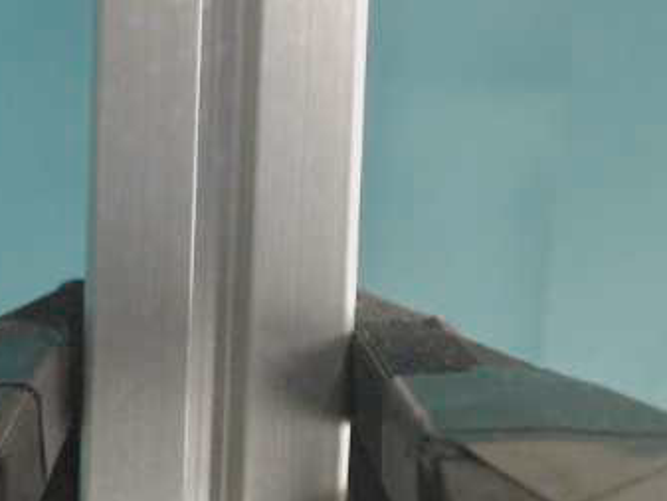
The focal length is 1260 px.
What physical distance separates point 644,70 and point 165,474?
18.41 inches

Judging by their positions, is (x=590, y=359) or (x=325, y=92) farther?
(x=590, y=359)

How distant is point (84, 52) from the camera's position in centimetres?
53.0

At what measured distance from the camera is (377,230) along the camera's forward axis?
0.558m

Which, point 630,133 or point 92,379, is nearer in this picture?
point 92,379

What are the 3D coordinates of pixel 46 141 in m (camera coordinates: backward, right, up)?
(-0.531, -0.123, 0.047)

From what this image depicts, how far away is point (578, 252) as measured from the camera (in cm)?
56.7

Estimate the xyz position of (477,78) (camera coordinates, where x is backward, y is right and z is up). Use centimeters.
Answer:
(-55.8, 6.3, 7.6)

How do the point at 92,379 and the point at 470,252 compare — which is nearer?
the point at 92,379

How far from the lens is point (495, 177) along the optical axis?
1.837ft

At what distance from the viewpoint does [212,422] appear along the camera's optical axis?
0.456 feet

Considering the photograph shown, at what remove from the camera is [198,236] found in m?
0.136

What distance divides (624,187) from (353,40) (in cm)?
45.1

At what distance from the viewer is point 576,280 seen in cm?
56.7

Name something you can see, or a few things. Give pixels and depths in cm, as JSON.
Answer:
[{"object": "rail", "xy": [228, 272], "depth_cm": 13.7}]

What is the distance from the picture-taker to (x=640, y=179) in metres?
0.568

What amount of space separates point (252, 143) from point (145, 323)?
23mm
